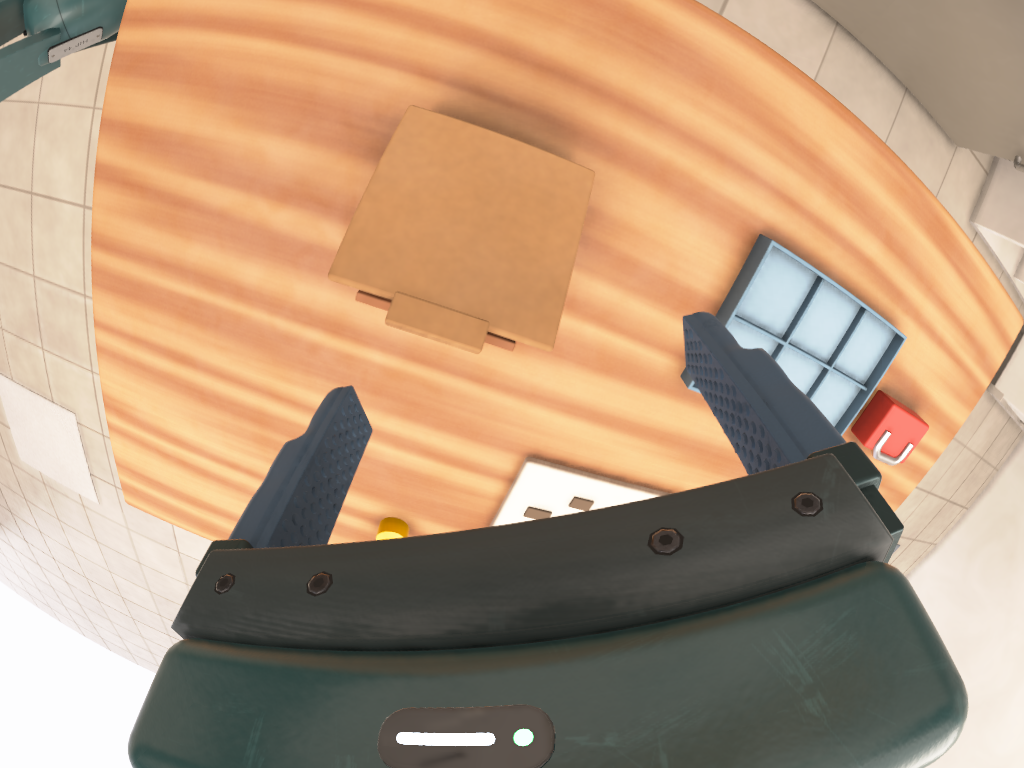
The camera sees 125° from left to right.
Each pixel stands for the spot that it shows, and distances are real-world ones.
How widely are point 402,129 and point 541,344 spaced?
10.7 cm

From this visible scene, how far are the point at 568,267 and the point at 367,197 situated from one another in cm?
8.3

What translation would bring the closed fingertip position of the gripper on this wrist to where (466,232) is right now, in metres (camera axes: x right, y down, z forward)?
(-0.019, -0.055, 0.019)

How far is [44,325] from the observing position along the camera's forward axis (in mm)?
1091

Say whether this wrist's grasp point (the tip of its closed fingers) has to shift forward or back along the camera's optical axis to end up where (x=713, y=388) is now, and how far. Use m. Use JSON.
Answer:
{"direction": "back", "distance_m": 0.033}

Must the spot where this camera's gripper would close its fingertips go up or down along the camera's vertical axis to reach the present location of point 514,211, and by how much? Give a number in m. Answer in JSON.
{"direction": "up", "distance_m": 0.066}

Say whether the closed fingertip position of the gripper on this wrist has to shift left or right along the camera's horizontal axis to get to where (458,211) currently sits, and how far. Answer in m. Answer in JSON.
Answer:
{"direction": "left", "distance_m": 0.022}

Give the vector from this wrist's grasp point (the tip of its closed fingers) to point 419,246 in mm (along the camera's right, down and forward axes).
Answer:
(-36, -48, 14)

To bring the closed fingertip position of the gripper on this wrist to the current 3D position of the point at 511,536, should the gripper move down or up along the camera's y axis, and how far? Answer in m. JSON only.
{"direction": "down", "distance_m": 0.024}

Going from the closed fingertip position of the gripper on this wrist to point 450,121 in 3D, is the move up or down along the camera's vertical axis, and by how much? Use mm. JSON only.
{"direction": "up", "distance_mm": 109}

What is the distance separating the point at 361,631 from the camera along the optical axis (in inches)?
2.13

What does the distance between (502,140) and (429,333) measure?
9.2cm

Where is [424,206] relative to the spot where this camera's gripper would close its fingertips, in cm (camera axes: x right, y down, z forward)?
(-3.5, -6.5, 1.7)

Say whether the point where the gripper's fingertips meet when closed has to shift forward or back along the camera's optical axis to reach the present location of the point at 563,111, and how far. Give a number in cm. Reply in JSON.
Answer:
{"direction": "forward", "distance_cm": 8.7}

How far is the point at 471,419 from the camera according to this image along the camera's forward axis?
34.9 cm

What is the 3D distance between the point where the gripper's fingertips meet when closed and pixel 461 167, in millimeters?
91

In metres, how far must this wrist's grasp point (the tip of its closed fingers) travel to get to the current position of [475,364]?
0.175

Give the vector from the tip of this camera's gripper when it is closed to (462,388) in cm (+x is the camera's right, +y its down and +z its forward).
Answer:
(-3.7, 0.6, 18.2)

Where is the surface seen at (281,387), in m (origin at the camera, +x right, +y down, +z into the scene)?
(-0.176, 0.003, 0.330)

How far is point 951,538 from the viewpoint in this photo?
1850mm
